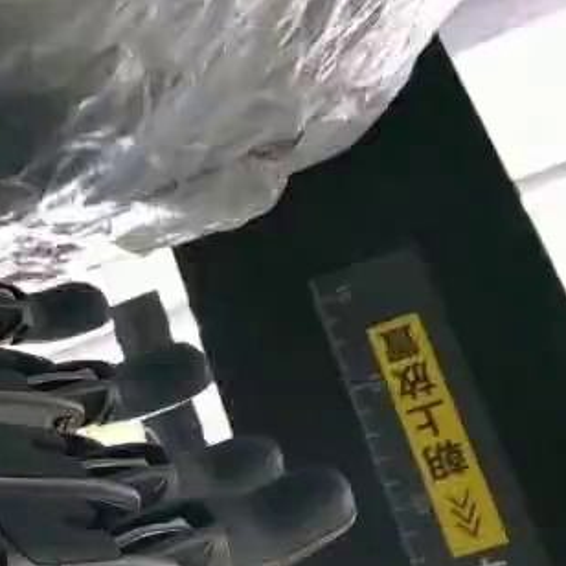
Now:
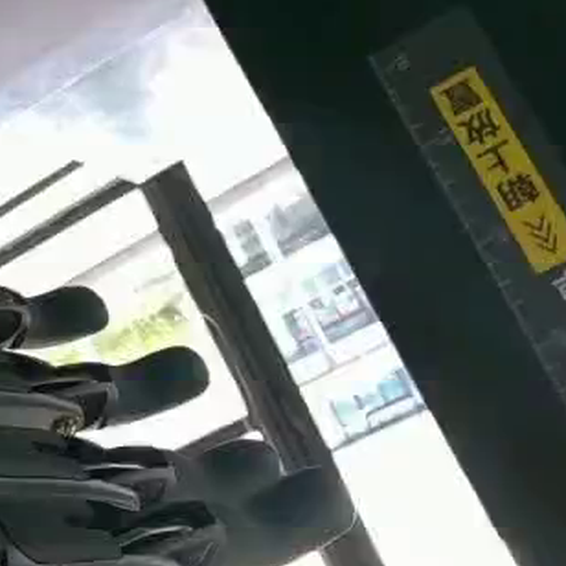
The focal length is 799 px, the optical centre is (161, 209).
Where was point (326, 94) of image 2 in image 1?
[260, 311]
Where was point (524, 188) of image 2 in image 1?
[452, 457]
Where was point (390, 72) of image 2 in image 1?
[329, 302]
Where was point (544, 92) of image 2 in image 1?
[486, 357]
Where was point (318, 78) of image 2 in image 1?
[255, 292]
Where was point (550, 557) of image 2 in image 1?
out of view
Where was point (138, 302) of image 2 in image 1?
hidden
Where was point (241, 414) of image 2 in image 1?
hidden
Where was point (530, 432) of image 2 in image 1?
out of view
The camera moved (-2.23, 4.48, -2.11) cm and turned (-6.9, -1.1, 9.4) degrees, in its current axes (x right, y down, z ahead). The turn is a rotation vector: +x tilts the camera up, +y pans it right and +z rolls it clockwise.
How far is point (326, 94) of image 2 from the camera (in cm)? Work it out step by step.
Match in image 1: (260, 311)
Lens distortion: small
With the camera's turn undone = (260, 311) rotated by (6.9, 1.1, -9.4) degrees = (282, 196)
Disparity in y = 196 - 94 = 102 px
Pixels from centre = 196 - 209 = -13 px
Depth = (focal length × move down - pixels from centre × move ahead) / disparity = (799 × 4.48 - (-13) × (-2.11)) / 102 = (3579.52 - 27.43) / 102 = 3552.09 / 102 = 34.8 cm
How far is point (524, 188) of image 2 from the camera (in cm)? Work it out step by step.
Match in image 1: (452, 457)
Lens distortion: small
With the camera's turn undone = (452, 457) rotated by (6.9, 1.1, -9.4) degrees = (490, 306)
Disparity in y = 306 - 188 = 118 px
Pixels from centre = 306 - 209 = 97 px
Depth = (focal length × move down - pixels from centre × move ahead) / disparity = (799 × 4.48 - 97 × (-2.11)) / 118 = (3579.52 - (-204.67)) / 118 = 3784.19 / 118 = 32.1 cm
